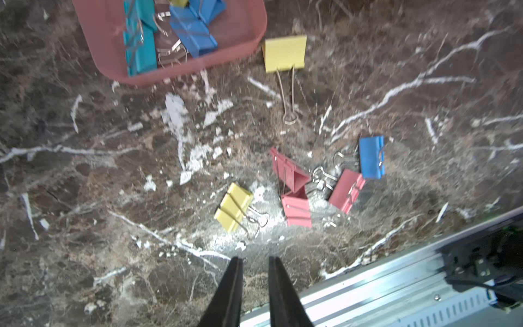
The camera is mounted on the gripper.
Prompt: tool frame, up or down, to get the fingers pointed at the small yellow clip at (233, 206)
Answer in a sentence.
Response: Go down.

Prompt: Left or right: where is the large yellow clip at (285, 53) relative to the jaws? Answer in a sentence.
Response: Pretty sure it's right.

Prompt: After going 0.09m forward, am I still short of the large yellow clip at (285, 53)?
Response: yes

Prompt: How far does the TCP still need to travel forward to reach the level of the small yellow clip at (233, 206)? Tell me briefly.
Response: Approximately 0.125m.

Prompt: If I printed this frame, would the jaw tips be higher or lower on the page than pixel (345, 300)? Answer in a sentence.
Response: The jaw tips are higher in the frame.

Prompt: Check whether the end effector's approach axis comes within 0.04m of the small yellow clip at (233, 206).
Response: no

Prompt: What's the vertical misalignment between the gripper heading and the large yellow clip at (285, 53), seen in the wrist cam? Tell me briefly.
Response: 0.099m up.

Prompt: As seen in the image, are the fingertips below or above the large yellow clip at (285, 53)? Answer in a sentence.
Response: The fingertips appear below the large yellow clip at (285, 53) in the image.

